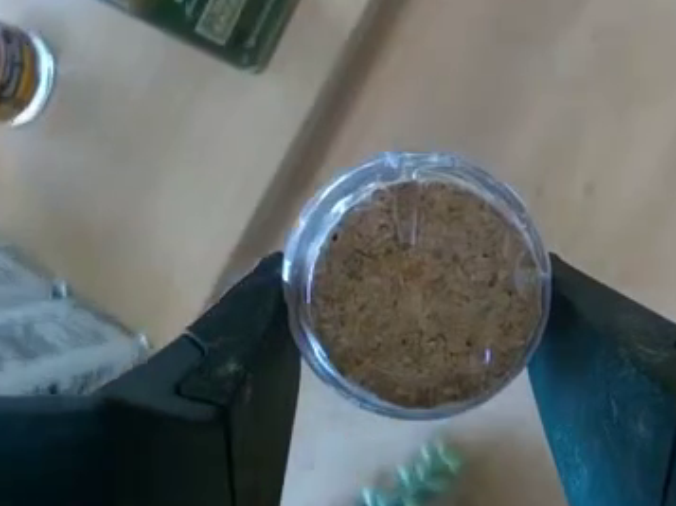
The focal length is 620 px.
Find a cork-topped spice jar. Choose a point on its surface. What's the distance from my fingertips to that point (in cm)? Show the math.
Where the fingertips would meet: at (405, 287), depth ≈ 11.0 cm
Cork-topped spice jar: at (417, 266), depth ≈ 8.0 cm
Forward = object depth - fingertip depth = 8.0 - 11.0 = -3.0 cm
Right of the fingertips ≈ -0.1 cm
Down from the fingertips ≈ -0.8 cm
Straight-line distance = sqrt(forward^2 + right^2 + down^2) = sqrt((-3.0)^2 + (-0.1)^2 + (-0.8)^2) = 3.1 cm
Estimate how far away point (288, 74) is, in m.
0.224
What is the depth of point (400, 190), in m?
0.081
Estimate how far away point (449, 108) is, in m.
0.250
